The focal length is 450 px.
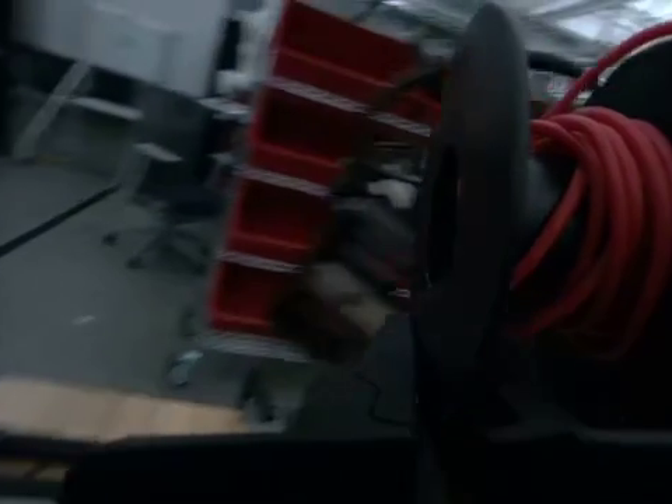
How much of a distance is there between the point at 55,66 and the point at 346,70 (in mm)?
3645

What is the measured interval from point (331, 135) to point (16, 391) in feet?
4.507

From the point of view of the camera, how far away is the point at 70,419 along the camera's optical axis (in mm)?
566

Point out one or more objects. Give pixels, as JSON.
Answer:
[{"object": "red cord", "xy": [598, 210]}]

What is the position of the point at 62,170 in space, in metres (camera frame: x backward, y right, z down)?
(-4.160, -2.374, -0.714)

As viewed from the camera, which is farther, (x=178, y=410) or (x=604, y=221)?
(x=178, y=410)

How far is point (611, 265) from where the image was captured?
0.274 feet

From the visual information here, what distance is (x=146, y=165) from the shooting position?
2718 mm

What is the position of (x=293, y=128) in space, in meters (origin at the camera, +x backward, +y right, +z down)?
(-1.738, -0.157, -0.468)

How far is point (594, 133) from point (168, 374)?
197.7cm

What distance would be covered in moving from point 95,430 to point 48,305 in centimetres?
189.7

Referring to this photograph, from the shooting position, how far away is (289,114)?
172.2 centimetres

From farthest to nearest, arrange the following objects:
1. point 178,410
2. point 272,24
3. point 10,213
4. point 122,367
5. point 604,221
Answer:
point 10,213 → point 122,367 → point 272,24 → point 178,410 → point 604,221

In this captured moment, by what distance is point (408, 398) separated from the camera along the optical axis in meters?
0.065

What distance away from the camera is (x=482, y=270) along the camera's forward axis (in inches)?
2.81

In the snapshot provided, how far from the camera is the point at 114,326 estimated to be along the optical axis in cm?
213.9

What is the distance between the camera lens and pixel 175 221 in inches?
115.33

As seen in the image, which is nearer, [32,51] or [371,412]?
[371,412]
